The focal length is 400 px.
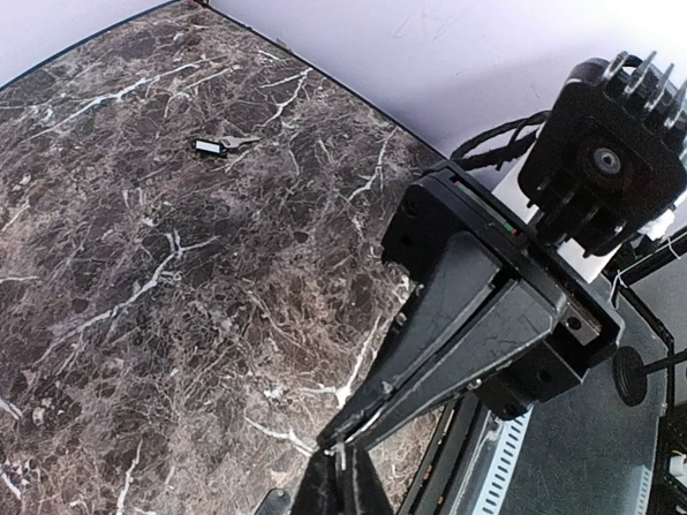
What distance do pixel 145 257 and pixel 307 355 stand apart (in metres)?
0.189

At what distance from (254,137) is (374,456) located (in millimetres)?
401

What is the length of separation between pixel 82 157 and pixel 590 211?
1.561 feet

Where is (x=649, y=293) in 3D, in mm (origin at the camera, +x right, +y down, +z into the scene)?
(674, 78, 689)

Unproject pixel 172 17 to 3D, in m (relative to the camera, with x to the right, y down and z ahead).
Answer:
(-0.290, -0.411, 0.548)

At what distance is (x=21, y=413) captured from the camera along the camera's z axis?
0.246 m

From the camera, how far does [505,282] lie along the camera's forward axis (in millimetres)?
126

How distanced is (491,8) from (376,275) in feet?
1.395

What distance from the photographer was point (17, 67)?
1.276 feet

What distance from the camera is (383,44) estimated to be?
1.954 feet

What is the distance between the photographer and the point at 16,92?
0.373 metres

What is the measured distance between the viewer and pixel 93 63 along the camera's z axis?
444 millimetres

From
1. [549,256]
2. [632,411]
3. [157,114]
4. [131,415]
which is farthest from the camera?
[632,411]

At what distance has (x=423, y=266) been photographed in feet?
0.551

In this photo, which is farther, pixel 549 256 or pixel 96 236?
pixel 96 236

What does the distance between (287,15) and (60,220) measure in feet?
1.774

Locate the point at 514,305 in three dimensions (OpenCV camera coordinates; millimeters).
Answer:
(54, 15, 116)

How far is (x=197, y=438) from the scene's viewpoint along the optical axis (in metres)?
0.304

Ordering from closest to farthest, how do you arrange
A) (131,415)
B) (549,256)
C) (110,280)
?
(549,256) < (131,415) < (110,280)

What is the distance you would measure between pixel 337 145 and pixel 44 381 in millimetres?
456

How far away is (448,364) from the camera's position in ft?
0.362

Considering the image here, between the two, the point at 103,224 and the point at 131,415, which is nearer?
the point at 131,415
